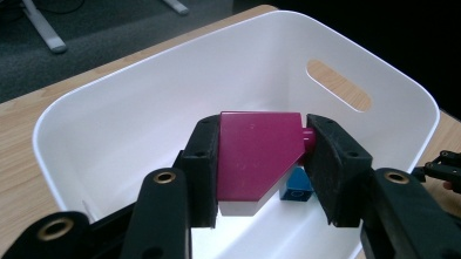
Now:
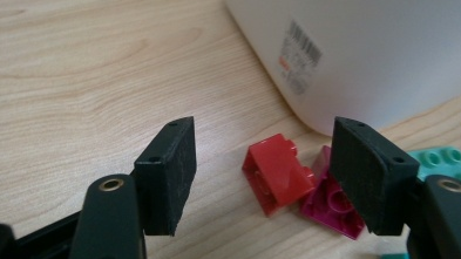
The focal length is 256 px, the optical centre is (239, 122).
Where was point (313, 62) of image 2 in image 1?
out of view
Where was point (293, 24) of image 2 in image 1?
out of view
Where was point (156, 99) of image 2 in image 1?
out of view
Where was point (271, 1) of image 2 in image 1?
out of view
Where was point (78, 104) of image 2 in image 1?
out of view
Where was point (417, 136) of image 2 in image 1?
out of view
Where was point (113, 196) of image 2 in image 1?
on the gripper
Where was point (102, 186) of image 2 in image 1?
on the gripper
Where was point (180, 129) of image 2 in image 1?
on the gripper
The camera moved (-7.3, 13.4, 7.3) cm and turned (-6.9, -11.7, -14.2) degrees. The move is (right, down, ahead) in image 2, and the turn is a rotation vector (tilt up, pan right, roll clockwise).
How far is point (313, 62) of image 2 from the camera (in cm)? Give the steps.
Match in image 1: out of view, so can't triangulate
Estimated depth: about 11.8 cm
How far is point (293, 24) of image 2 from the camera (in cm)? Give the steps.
Match in image 1: out of view, so can't triangulate
Estimated depth: about 12.2 cm
